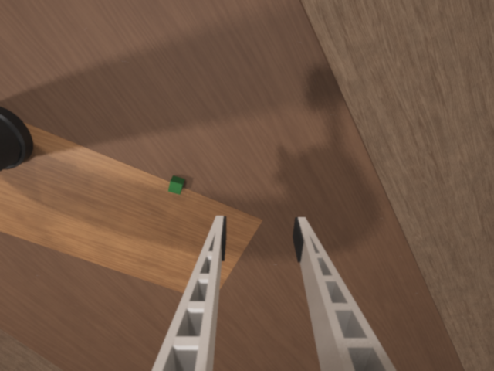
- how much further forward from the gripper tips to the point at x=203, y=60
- ~0.283 metres.
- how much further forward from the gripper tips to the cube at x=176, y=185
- ~0.263 metres.
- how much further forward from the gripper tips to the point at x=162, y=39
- ~0.285 metres.
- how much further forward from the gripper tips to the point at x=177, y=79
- ~0.284 metres.
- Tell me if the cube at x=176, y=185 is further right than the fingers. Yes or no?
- No.
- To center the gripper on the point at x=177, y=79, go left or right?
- Left.
